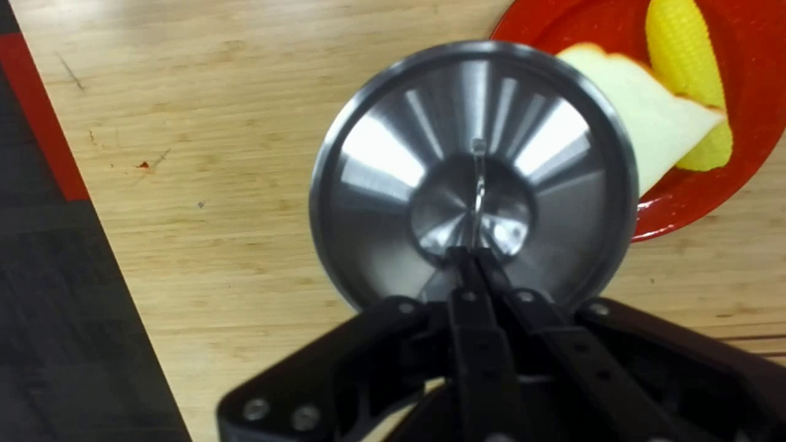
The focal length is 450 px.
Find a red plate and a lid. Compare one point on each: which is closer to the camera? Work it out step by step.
Red plate: at (541, 23), depth ≈ 36.7 cm
Lid: at (476, 155), depth ≈ 18.0 cm
Comparison: 18.0 < 36.7
Closer to the camera: lid
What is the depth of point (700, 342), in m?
0.106
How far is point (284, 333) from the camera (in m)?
0.546
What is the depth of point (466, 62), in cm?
17.1
